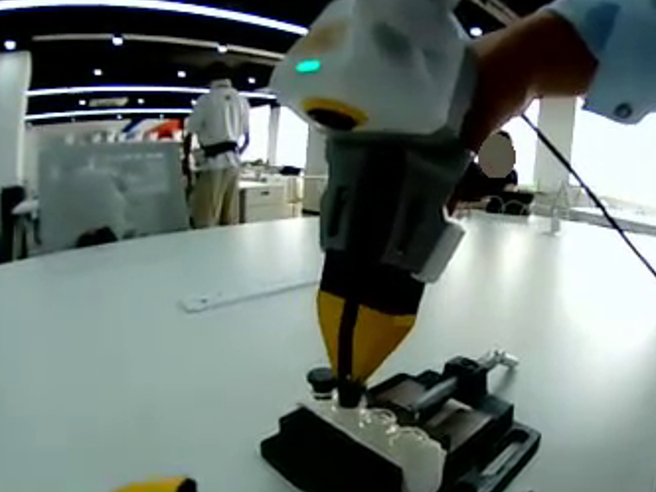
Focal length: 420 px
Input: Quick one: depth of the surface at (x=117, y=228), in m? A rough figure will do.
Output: 1.06 meters
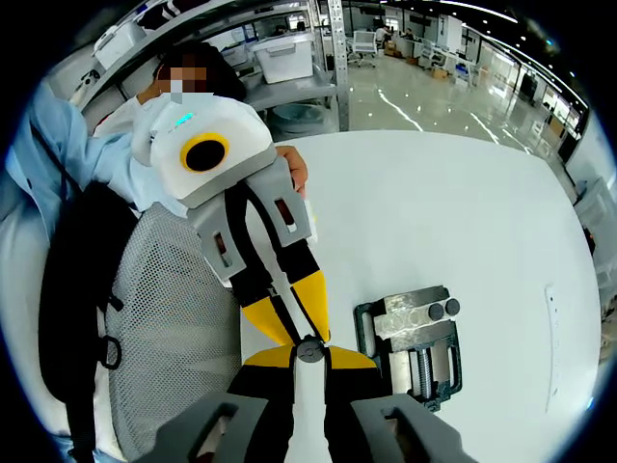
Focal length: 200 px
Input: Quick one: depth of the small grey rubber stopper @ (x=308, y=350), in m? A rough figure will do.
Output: 0.11 meters
